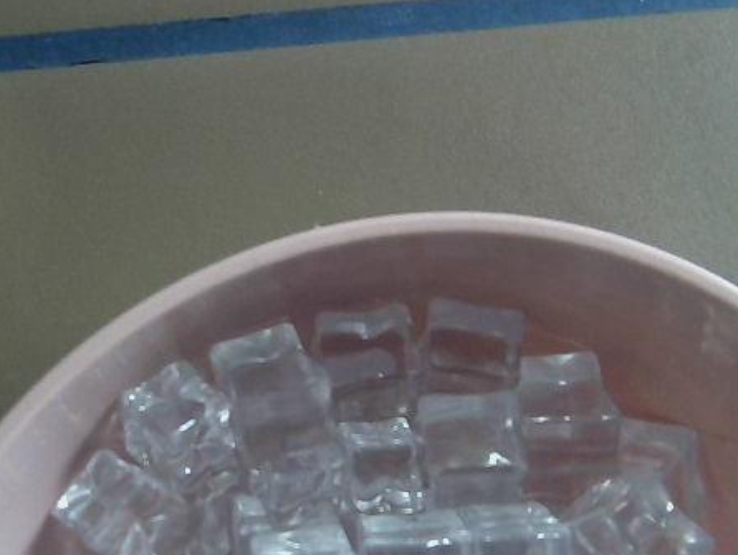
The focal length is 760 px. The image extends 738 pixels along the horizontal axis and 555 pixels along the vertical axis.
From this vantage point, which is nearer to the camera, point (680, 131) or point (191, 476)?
point (191, 476)

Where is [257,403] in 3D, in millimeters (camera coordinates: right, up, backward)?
(-26, -29, -173)

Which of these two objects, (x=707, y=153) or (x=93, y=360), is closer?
(x=93, y=360)

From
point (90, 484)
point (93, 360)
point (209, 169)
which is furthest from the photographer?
point (209, 169)

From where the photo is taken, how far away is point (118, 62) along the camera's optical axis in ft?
0.721

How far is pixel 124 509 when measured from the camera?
0.168 metres

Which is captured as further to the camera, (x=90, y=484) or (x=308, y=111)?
(x=308, y=111)

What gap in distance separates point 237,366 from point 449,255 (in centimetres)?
5.7

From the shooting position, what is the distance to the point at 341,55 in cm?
22.8

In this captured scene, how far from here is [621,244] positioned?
0.135m

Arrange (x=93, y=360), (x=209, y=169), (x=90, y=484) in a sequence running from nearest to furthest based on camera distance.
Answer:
(x=93, y=360)
(x=90, y=484)
(x=209, y=169)

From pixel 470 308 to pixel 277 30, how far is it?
10.4cm

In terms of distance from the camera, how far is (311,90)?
22.7cm

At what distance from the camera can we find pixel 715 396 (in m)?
0.172

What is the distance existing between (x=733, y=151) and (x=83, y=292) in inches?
7.86

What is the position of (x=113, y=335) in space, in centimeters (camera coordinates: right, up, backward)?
(-4.2, -1.0, -12.4)

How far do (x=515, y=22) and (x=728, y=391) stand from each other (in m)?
0.125

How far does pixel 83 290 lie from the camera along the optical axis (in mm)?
218

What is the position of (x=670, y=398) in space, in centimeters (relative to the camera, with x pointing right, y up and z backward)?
(7.0, -2.8, -18.4)

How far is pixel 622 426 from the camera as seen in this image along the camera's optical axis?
18.4 cm

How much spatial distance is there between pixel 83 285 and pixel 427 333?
0.104 metres

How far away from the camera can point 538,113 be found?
23.5 cm

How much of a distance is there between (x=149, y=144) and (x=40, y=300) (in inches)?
2.18
